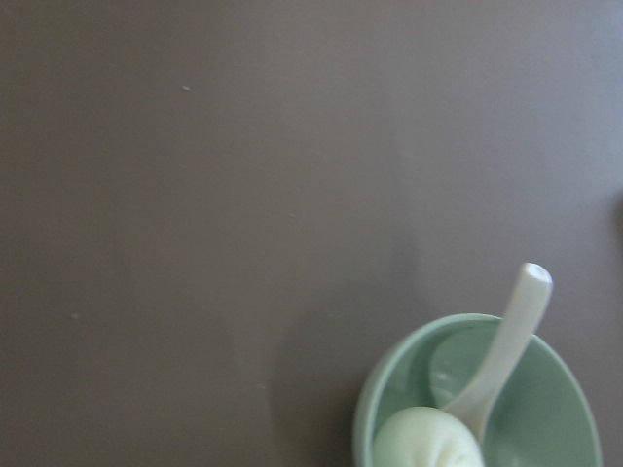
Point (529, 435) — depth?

266 mm

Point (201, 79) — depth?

277 mm

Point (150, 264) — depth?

245 mm

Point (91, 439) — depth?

219 mm

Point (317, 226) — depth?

281 mm

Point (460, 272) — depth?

308 mm

